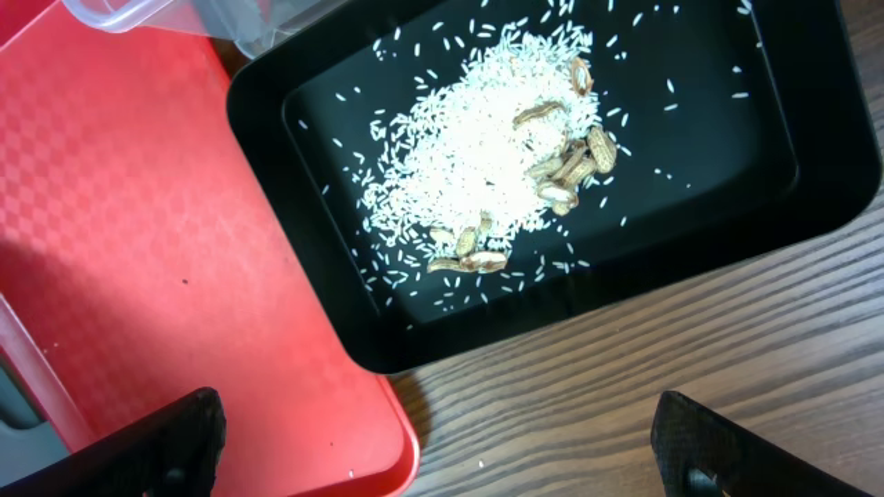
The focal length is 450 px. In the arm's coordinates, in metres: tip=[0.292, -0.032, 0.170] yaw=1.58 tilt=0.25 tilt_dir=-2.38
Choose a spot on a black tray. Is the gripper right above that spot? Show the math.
Black tray: at (771, 152)
Where the gripper would land: (492, 234)
Offset right in the picture: about 0.140 m
Offset up in the picture: about 0.049 m
Picture right, in the arm's axes = (cos(yaw), sin(yaw)) = (cos(1.58), sin(1.58)) = (-0.009, 1.000)
Picture up, in the arm's axes = (-sin(yaw), cos(yaw)) = (-1.000, -0.009)
Move = offset right * picture right + offset up * picture up = 0.140 * (-0.009, 1.000) + 0.049 * (-1.000, -0.009) = (-0.050, 0.140) m
Goal = tip + move = (0.292, -0.032) + (-0.050, 0.140) = (0.242, 0.108) m
Distance to move = sqrt((-0.050)^2 + 0.140^2) = 0.149 m
Lined up (within 0.02 m)? 0.149 >= 0.02, so no
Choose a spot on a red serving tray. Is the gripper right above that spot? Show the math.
Red serving tray: at (155, 287)
Where the gripper would land: (492, 234)
Offset right in the picture: about -0.244 m
Offset up in the picture: about -0.052 m
Picture right, in the arm's axes = (cos(yaw), sin(yaw)) = (cos(1.58), sin(1.58)) = (-0.009, 1.000)
Picture up, in the arm's axes = (-sin(yaw), cos(yaw)) = (-1.000, -0.009)
Move = offset right * picture right + offset up * picture up = -0.244 * (-0.009, 1.000) + (-0.052) * (-1.000, -0.009) = (0.054, -0.244) m
Goal = tip + move = (0.292, -0.032) + (0.054, -0.244) = (0.346, -0.276) m
Distance to move = sqrt(0.054^2 + (-0.244)^2) = 0.250 m
Lined up (within 0.02 m)? 0.250 >= 0.02, so no
